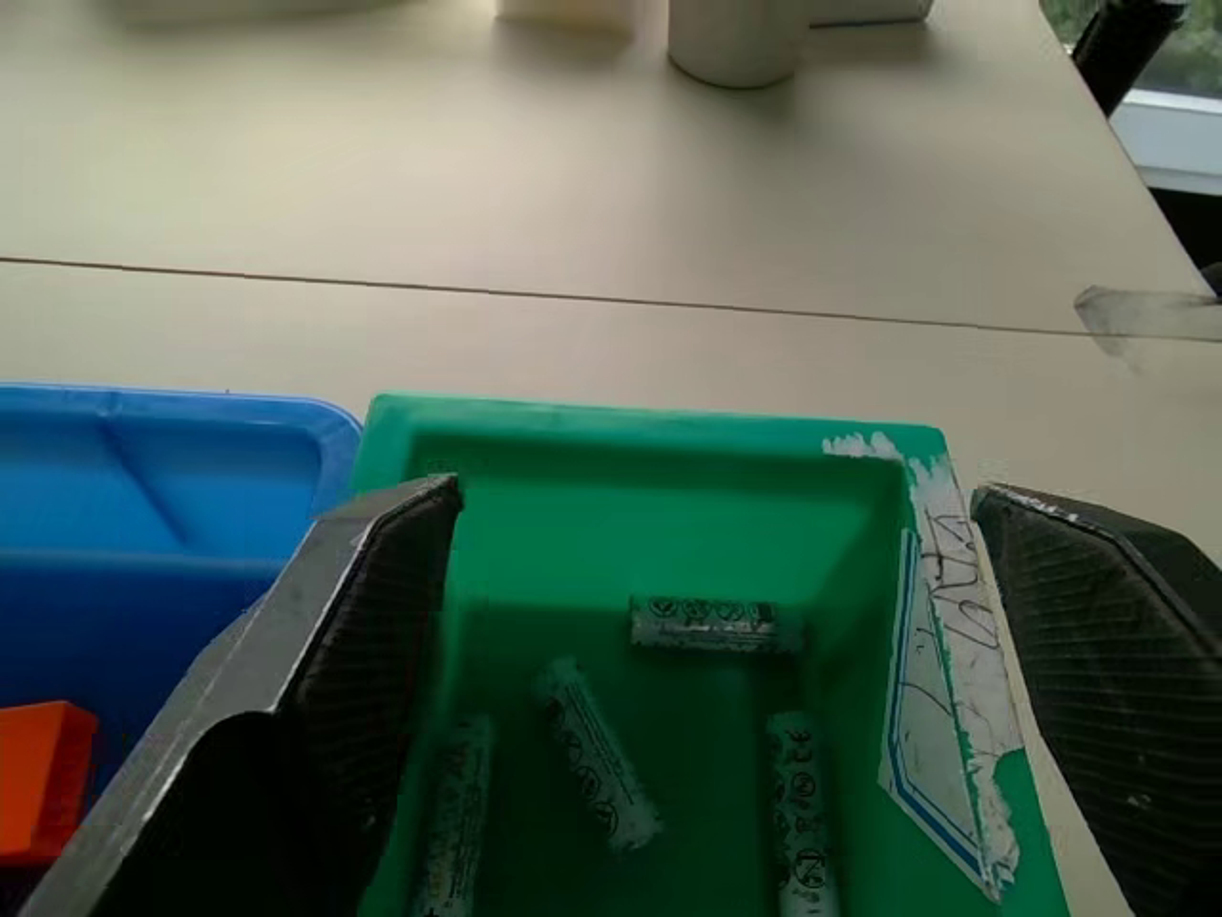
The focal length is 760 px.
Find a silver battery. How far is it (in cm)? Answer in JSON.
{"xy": [613, 793], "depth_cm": 17.4}
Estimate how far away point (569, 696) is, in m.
0.188
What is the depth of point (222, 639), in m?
0.062
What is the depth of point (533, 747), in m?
0.188
